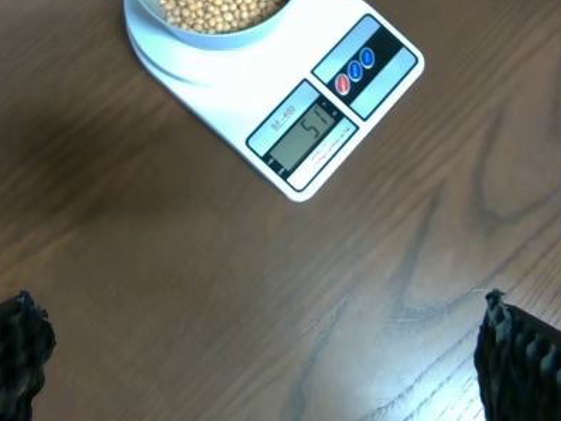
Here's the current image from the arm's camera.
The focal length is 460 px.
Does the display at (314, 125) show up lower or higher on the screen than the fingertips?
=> The display at (314, 125) is higher in the image.
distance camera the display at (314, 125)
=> Close to 0.340 meters.
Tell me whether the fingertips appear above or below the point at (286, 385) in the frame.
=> The fingertips appear above the point at (286, 385) in the frame.
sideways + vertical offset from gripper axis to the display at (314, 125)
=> Go 0.036 meters right and 0.049 meters down.
